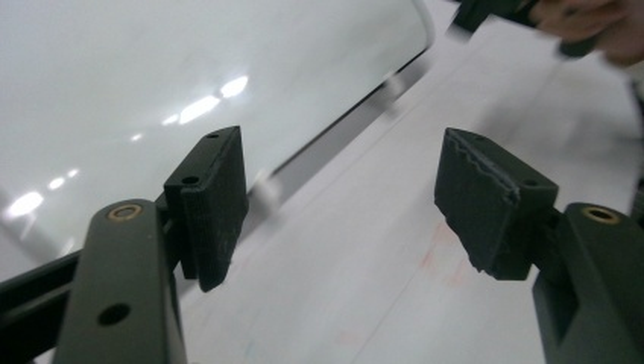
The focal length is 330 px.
[request] So is the point at [164, 96] further from the camera than 0.08m, would you say? (yes/no)
[reply] yes
[request] What's the camera's distance to the point at [392, 100] (meters)?
[reply] about 0.334m
[request] Need depth of the point at [339, 99] from the camera. I need it in meters.
[reply] about 0.278m
[request] What is the depth value of the point at [556, 296] (meters)?
[reply] about 0.070m
[request] Estimate the camera's range to the point at [254, 26]. I need it in meters.
[reply] about 0.241m
[request] quick check: the point at [199, 247] or the point at [444, 279] closer to cam?
[reply] the point at [199, 247]
